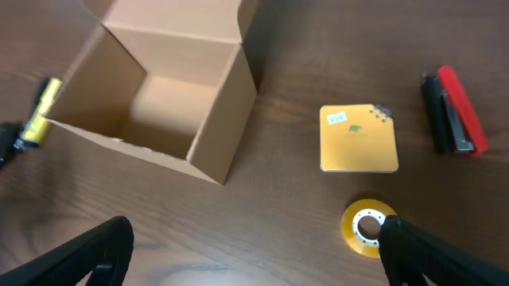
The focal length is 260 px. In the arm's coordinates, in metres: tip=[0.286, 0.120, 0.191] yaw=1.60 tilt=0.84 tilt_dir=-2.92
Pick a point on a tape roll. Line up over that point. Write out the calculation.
Tape roll: at (368, 207)
Spot straight below the gripper: (291, 245)
Offset right in the picture: about 0.080 m
Offset up in the picture: about 0.036 m
Picture right, in the arm's axes = (cos(yaw), sin(yaw)) = (cos(1.60), sin(1.60)) = (-0.029, 1.000)
Picture up, in the arm's axes = (-sin(yaw), cos(yaw)) = (-1.000, -0.029)
Move = offset right * picture right + offset up * picture up = 0.080 * (-0.029, 1.000) + 0.036 * (-1.000, -0.029) = (-0.038, 0.079) m
Goal = tip + move = (0.286, 0.120) + (-0.038, 0.079) = (0.248, 0.199) m
Distance to move = sqrt((-0.038)^2 + 0.079^2) = 0.088 m
Lined up before moving (within 0.02 m)? 0.088 >= 0.02, so no
